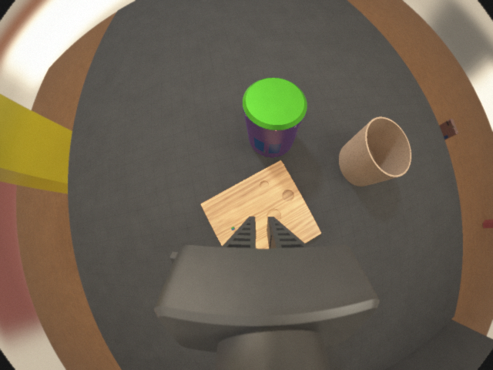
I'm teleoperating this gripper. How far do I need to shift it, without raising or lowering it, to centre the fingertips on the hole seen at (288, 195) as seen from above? 0.053 m
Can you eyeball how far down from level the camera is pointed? 80°
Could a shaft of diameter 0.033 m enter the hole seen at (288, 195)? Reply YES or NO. NO
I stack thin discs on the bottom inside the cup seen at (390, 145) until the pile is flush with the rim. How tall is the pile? 0.091 m
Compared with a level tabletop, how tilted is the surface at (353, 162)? 89°
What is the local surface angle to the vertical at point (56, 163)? 0°
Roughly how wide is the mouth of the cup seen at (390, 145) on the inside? 0.079 m
